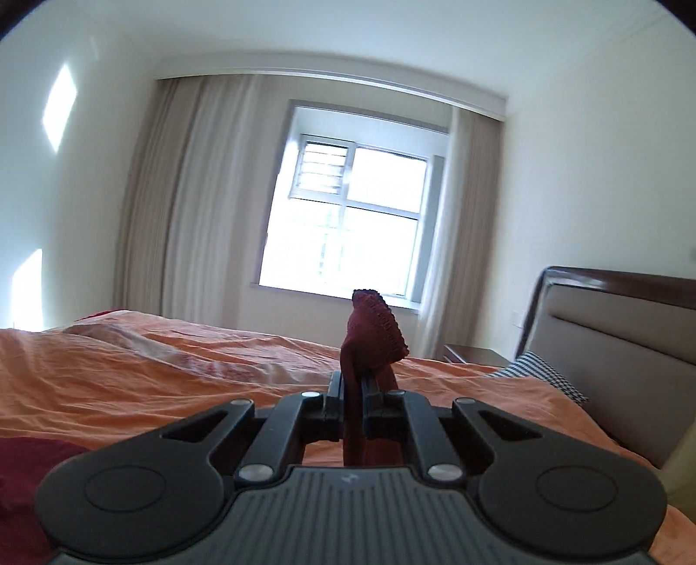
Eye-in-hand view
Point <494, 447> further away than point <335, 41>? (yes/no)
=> no
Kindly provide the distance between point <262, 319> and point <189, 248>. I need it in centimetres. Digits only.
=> 87
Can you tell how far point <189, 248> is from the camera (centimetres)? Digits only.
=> 244
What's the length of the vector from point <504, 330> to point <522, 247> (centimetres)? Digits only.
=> 59
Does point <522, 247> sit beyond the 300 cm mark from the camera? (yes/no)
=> no
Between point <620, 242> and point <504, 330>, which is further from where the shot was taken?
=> point <504, 330>
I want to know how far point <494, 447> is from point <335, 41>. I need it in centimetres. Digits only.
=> 279
